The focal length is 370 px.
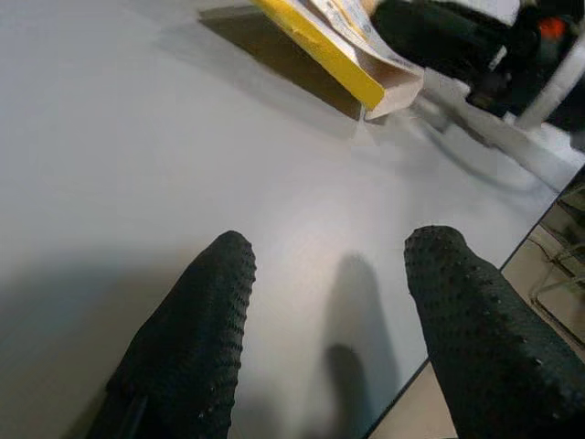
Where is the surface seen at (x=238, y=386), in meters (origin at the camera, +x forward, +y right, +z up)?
(0.085, -0.014, -0.038)

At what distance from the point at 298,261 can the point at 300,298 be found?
0.01 meters

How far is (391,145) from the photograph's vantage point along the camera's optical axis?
0.18 m

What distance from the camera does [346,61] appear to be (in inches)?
6.61

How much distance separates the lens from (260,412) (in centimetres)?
8.6

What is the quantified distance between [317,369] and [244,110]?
0.10 metres

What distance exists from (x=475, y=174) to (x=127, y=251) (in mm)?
178

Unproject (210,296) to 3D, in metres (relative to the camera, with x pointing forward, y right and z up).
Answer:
(0.073, -0.017, -0.015)

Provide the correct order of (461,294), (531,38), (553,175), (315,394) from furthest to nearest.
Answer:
(553,175)
(531,38)
(315,394)
(461,294)

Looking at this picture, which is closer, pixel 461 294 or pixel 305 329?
pixel 461 294

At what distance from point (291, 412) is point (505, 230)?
0.15 m

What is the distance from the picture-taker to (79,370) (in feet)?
0.26

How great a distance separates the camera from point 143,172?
11.6 centimetres

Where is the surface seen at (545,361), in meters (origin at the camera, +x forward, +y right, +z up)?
(0.056, 0.037, -0.022)

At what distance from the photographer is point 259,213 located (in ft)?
0.41

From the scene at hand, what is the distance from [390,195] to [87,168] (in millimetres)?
114

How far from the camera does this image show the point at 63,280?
89mm

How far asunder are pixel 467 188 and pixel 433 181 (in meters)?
0.02

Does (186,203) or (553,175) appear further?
(553,175)

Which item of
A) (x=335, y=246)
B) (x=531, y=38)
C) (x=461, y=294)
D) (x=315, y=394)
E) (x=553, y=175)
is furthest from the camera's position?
(x=553, y=175)

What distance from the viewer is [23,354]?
0.08 metres

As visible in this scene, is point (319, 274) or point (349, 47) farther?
point (349, 47)

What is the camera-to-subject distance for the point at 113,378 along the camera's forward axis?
6.2cm
